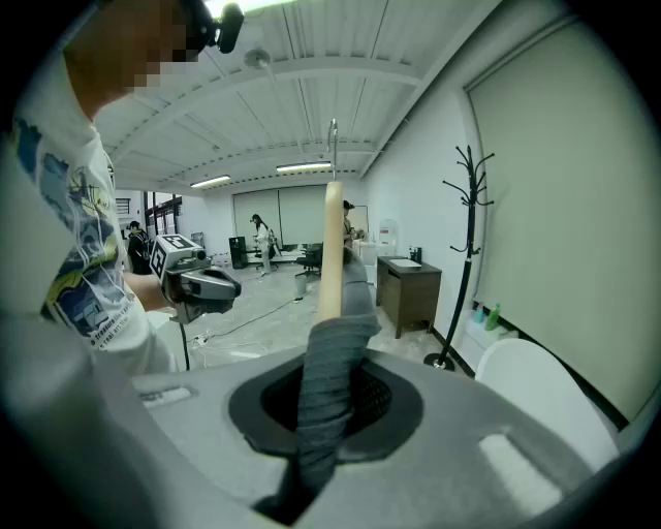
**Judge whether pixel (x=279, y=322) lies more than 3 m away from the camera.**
no

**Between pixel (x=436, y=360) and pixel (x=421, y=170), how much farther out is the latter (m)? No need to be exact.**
around 0.5 m

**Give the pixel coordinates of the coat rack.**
(x=470, y=251)

